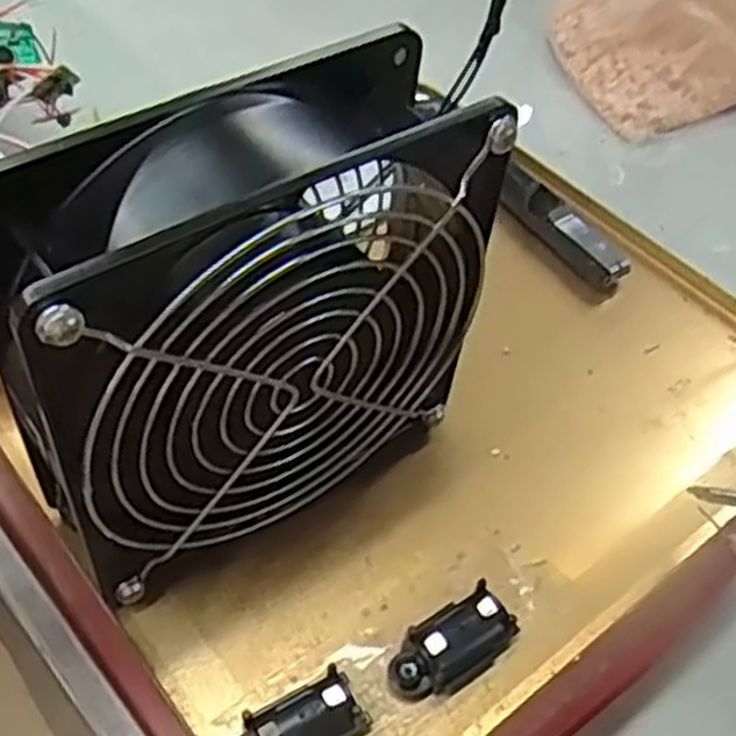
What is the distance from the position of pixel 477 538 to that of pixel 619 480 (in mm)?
49

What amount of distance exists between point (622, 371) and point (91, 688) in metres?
0.201

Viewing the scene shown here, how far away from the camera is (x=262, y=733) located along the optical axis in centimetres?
21.2

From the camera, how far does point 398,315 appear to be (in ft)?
0.849

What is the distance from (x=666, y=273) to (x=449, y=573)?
15.4cm

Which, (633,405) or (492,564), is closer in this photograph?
(492,564)

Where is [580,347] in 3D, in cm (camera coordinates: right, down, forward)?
(7.5, -0.7, 32.0)

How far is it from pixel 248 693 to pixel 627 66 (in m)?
0.418

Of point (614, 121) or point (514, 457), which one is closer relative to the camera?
point (514, 457)

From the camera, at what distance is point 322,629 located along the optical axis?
0.244 m

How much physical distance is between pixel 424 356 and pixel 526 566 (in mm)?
67

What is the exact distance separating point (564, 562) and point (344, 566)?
2.50 inches

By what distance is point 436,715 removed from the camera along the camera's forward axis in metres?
0.231

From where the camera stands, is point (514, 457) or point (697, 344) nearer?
point (514, 457)

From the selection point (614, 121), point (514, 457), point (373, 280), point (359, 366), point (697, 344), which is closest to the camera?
point (373, 280)

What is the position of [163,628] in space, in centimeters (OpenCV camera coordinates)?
(-5.5, 7.0, 24.0)

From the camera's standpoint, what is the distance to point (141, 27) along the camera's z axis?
0.530m

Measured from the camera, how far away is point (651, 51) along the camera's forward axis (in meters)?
0.516

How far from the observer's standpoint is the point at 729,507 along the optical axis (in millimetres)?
258

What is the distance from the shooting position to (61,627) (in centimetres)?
27.9

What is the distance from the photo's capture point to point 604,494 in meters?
0.275

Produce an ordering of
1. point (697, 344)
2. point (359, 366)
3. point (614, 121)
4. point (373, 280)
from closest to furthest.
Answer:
1. point (373, 280)
2. point (359, 366)
3. point (697, 344)
4. point (614, 121)

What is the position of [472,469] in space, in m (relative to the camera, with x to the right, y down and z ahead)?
(0.033, 0.032, 0.284)
